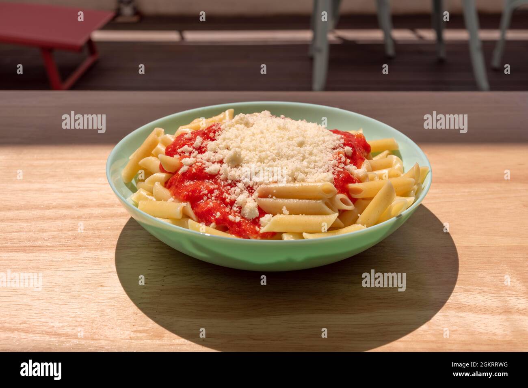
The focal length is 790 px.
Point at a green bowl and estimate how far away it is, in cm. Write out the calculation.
Pixel: (267, 249)
Edges: (119, 199), (428, 188)
Size in the image = √((428 - 119)² + (199 - 188)²) = 309 px
True size ≈ 20.3 cm
Distance = focal length · true size / size in the image = 790 · 20.3 / 309 = 51.9 cm
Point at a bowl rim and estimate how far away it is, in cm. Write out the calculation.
Pixel: (253, 240)
Edges: (105, 169), (430, 184)
Size in the image = √((430 - 105)² + (184 - 169)²) = 325 px
True size ≈ 21.7 cm
Distance = focal length · true size / size in the image = 790 · 21.7 / 325 = 52.7 cm
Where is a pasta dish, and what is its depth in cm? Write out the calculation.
Pixel: (269, 179)
Edges: (123, 172), (421, 183)
Size in the image = √((421 - 123)² + (183 - 172)²) = 298 px
True size ≈ 21.4 cm
Distance = focal length · true size / size in the image = 790 · 21.4 / 298 = 56.7 cm
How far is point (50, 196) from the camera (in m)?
0.631
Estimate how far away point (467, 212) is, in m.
0.614
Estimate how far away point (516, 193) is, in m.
0.638
